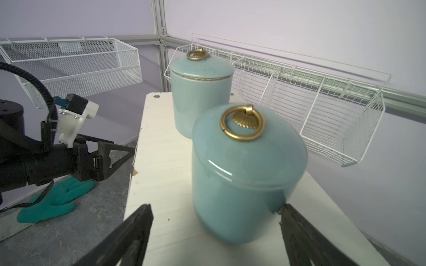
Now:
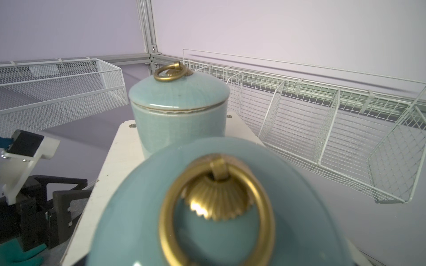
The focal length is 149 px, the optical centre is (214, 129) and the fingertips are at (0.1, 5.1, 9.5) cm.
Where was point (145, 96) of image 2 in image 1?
[183, 70]
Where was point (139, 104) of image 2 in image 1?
[179, 73]
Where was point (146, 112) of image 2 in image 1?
[184, 79]
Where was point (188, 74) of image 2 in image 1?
[208, 57]
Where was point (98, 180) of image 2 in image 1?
[141, 128]
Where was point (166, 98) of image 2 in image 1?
[196, 70]
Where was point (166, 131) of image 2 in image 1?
[195, 91]
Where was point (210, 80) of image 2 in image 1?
[221, 61]
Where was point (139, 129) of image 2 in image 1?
[175, 92]
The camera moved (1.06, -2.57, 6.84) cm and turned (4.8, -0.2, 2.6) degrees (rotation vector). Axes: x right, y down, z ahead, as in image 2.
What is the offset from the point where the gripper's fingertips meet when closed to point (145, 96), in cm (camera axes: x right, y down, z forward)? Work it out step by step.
In image 1: (183, 70)
Lens distortion: small
Corrected for the turn = (183, 70) rotated by (-4.8, 0.2, -2.6) degrees = (182, 85)
Disparity in x = 182 - 145 = 37 px
Pixels from centre = 182 - 214 = -32 px
Depth = (focal length * move right - pixels from centre * move ahead) / disparity = (149 * 1.06 - (-32) * 6.84) / 37 = (157.94 - (-218.88)) / 37 = 376.82 / 37 = 10.2 cm
Right of the camera ≈ -4.7 cm
Down from the camera ≈ -2.1 cm
From the fingertips = (right, down, depth) - fingertips = (-4.7, -2.1, 10.2) - (0.1, 5.1, 9.5) = (-4.8, -7.2, 0.7) cm
If I closed now, would that point be between the fingertips? no
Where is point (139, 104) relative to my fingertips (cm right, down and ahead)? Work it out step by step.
In image 1: (179, 73)
Lens distortion: small
Corrected for the turn = (179, 73) rotated by (-4.8, 0.2, -2.6) degrees = (178, 88)
Disparity in x = 178 - 139 = 39 px
Pixels from centre = 178 - 214 = -36 px
Depth = (focal length * move right - pixels from centre * move ahead) / disparity = (149 * 1.06 - (-36) * 6.84) / 39 = (157.94 - (-246.24)) / 39 = 404.18 / 39 = 10.4 cm
Right of the camera = (x - centre x) * depth / focal length = (139 - 214) * 10.4 / 149 = -5.2 cm
Down from the camera = (y - centre y) * depth / focal length = (104 - 129) * 10.4 / 149 = -1.7 cm
From the fingertips = (right, down, depth) - fingertips = (-5.2, -1.7, 10.4) - (0.1, 5.1, 9.5) = (-5.3, -6.8, 0.9) cm
If I closed now, would that point be between the fingertips? no
